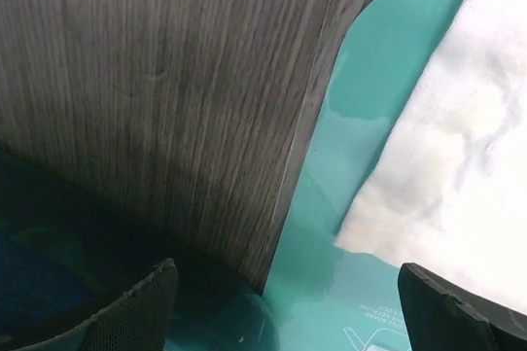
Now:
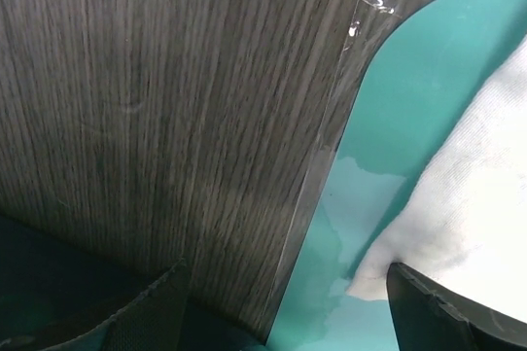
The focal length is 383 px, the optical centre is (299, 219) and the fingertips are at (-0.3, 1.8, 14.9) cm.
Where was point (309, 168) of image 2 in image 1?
[297, 129]
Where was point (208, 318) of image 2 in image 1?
[211, 267]
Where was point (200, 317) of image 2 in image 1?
[205, 265]
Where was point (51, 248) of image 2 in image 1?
[81, 199]
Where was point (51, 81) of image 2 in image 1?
[93, 52]
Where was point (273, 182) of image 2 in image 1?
[268, 141]
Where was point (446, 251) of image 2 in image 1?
[414, 206]
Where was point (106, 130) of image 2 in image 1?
[134, 95]
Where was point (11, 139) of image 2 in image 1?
[56, 103]
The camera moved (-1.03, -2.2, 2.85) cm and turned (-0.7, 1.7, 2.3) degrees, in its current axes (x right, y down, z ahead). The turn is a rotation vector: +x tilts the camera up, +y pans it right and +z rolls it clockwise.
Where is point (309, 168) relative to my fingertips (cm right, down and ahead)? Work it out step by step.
In image 1: (297, 129)
Lens distortion: small
Without the rotation = (297, 129) rotated by (0.7, -1.7, -2.3) degrees = (282, 124)
Parallax in y = 124 − 168 = -44 px
Pixels from centre = 124 − 219 = -95 px
Depth = (focal length × move down − pixels from centre × move ahead) / parallax = (383 × (-2.2) − (-95) × 2.85) / (-44) = (-842.6 − (-270.75)) / (-44) = -571.85 / (-44) = 13.0 cm
Right of the camera = (x − centre x) × depth / focal length = (309 − 299) × 13.0 / 383 = 0.3 cm
Down from the camera = (y − centre y) × depth / focal length = (168 − 219) × 13.0 / 383 = -1.7 cm
From the fingertips = (right, down, depth) − fingertips = (0.3, -1.7, 13.0) − (-0.3, 1.8, 14.9) = (0.6, -3.5, -1.9) cm
Would the fingertips close on that exact spot? no
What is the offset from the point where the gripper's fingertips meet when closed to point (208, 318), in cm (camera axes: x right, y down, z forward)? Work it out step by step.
In image 1: (211, 267)
Lens distortion: small
Without the rotation = (211, 267) rotated by (0.7, -1.7, -2.3) degrees = (201, 266)
Parallax in y = 266 − 318 = -52 px
Pixels from centre = 266 − 219 = 47 px
Depth = (focal length × move down − pixels from centre × move ahead) / parallax = (383 × (-2.2) − 47 × 2.85) / (-52) = (-842.6 − 133.95) / (-52) = -976.55 / (-52) = 18.8 cm
Right of the camera = (x − centre x) × depth / focal length = (208 − 299) × 18.8 / 383 = -4.5 cm
Down from the camera = (y − centre y) × depth / focal length = (318 − 219) × 18.8 / 383 = 4.9 cm
From the fingertips = (right, down, depth) − fingertips = (-4.5, 4.9, 18.8) − (-0.3, 1.8, 14.9) = (-4.2, 3.1, 3.9) cm
Would the fingertips close on that exact spot? no
